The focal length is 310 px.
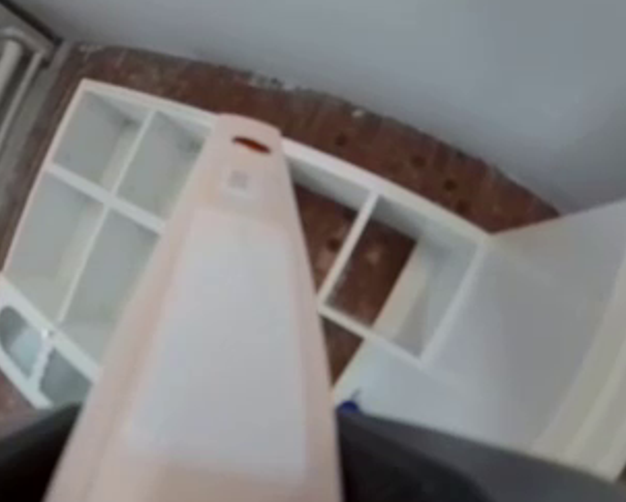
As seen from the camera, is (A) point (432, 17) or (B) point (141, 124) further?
(B) point (141, 124)

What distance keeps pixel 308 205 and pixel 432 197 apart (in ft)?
1.213

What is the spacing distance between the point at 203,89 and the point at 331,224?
0.663 metres

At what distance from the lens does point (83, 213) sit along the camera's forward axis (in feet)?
3.008

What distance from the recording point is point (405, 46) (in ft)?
2.197

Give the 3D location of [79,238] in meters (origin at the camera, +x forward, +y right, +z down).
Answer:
(0.912, -0.832, -0.053)

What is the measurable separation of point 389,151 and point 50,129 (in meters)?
1.417

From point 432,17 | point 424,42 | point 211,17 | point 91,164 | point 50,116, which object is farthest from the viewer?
point 50,116

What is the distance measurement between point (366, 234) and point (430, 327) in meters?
0.366

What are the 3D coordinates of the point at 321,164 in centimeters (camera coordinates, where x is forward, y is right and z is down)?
(66.1, 2.2, -17.9)

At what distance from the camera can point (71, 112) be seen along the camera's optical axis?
0.696 meters

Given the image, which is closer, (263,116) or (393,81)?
(393,81)

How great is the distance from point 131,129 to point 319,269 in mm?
814

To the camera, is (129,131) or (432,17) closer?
(432,17)

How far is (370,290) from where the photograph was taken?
37.44 inches

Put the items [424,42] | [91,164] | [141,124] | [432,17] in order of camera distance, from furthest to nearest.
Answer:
[141,124] > [91,164] > [424,42] > [432,17]

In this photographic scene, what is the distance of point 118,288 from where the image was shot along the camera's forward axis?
0.866 m

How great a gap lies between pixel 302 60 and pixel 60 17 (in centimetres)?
109.0

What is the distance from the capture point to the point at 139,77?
3.378 feet

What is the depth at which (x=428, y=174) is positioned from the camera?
0.976 m

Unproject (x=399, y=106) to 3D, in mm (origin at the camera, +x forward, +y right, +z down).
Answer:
(911, 268, -411)

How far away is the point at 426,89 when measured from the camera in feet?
2.593

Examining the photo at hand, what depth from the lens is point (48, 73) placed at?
1.054 metres
